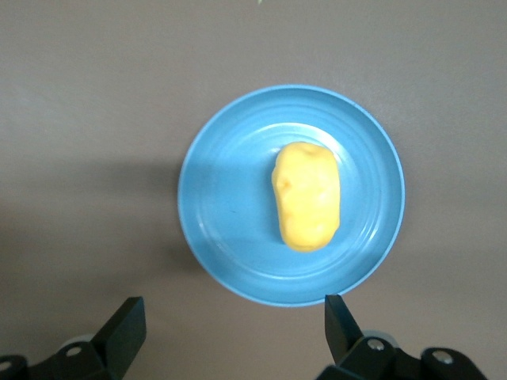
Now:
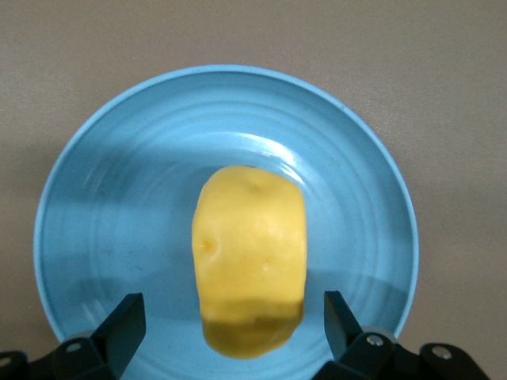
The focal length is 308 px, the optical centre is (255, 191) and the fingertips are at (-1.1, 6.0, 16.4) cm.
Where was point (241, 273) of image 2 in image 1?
[307, 197]
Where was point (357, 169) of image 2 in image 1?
[365, 141]
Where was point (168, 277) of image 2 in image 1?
[252, 214]
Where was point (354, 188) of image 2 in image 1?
[364, 152]
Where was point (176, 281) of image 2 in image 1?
[258, 216]
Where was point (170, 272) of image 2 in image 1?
[252, 213]
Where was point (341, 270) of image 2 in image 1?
[359, 204]
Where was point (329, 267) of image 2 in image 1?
[352, 203]
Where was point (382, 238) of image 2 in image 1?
[382, 182]
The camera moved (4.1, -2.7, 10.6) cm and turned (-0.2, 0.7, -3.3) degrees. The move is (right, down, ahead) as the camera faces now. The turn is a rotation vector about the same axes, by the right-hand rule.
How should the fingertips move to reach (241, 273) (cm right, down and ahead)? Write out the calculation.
Match in image 1: (307, 197)
Lens distortion: small
With the camera's turn undone = (307, 197) rotated by (0.2, -0.7, 3.3) degrees = (303, 199)
Parallax in y = 199 - 273 = -74 px
Pixels from centre = 199 - 191 = 8 px
Depth = (focal length × move down - pixels from centre × move ahead) / parallax = (308 × (-2.7) - 8 × 10.6) / (-74) = (-831.6 - 84.8) / (-74) = -916.4 / (-74) = 12.4 cm
Right of the camera = (x - centre x) × depth / focal length = (241 - 255) × 12.4 / 308 = -0.6 cm
Down from the camera = (y - centre y) × depth / focal length = (273 - 191) × 12.4 / 308 = 3.3 cm
Offset = (right, down, depth) - fingertips = (-0.6, 3.3, 12.4) - (-1.1, 6.0, 16.4) = (0.5, -2.7, -4.0) cm
Would closing now pinch that exact spot? no
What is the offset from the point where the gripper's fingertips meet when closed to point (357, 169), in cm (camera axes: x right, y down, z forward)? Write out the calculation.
Match in image 1: (365, 141)
Lens distortion: small
With the camera's turn undone = (365, 141) rotated by (0.2, -0.7, 3.3) degrees = (364, 146)
Parallax in y = 146 - 169 = -23 px
Pixels from centre = 146 - 191 = -45 px
Depth = (focal length × move down - pixels from centre × move ahead) / parallax = (308 × (-2.7) - (-45) × 10.6) / (-23) = (-831.6 - (-477)) / (-23) = -354.6 / (-23) = 15.4 cm
Right of the camera = (x - centre x) × depth / focal length = (357 - 255) × 15.4 / 308 = 5.1 cm
Down from the camera = (y - centre y) × depth / focal length = (169 - 191) × 15.4 / 308 = -1.1 cm
Offset = (right, down, depth) - fingertips = (5.1, -1.1, 15.4) - (-1.1, 6.0, 16.4) = (6.2, -7.1, -1.0) cm
Would closing now pinch that exact spot? no
